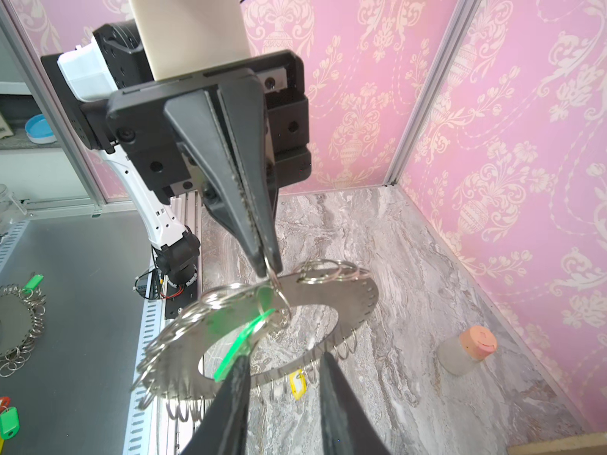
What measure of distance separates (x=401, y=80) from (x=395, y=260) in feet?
1.640

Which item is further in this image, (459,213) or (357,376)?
(459,213)

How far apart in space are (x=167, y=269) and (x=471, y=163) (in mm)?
814

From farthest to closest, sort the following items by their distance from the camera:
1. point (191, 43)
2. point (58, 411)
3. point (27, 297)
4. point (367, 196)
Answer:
point (367, 196) → point (27, 297) → point (58, 411) → point (191, 43)

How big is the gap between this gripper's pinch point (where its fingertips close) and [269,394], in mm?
477

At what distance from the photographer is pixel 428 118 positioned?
863mm

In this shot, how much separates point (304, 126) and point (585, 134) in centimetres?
64.6

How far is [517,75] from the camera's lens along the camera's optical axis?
24.08 inches

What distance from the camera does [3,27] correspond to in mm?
437

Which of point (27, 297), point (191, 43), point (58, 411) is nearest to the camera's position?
point (191, 43)

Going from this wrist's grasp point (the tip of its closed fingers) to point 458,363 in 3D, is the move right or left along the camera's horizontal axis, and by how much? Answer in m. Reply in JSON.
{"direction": "right", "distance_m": 0.318}

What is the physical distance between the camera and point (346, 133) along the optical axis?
2.787 feet

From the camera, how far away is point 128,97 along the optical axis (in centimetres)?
11.1

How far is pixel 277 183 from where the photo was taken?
165 millimetres

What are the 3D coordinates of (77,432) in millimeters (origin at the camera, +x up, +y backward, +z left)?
(-324, -409, 384)

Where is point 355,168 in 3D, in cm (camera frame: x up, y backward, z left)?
(20.8, -96.5, -18.9)

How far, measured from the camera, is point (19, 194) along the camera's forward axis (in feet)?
2.290

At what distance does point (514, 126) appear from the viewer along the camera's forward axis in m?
0.630

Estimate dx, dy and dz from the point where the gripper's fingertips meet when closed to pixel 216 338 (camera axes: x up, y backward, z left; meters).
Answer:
(-0.001, -0.024, 0.033)

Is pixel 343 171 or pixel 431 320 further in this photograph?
pixel 343 171

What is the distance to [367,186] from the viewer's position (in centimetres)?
97.2

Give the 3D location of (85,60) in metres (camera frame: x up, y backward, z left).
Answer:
(0.181, -0.271, 0.252)

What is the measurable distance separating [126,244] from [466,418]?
857 mm

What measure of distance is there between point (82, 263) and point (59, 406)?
30.5 centimetres

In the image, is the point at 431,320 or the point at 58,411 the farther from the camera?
the point at 431,320

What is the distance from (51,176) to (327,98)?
84.1cm

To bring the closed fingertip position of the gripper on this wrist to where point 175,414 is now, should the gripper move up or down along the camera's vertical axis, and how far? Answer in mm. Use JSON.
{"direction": "down", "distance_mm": 263}
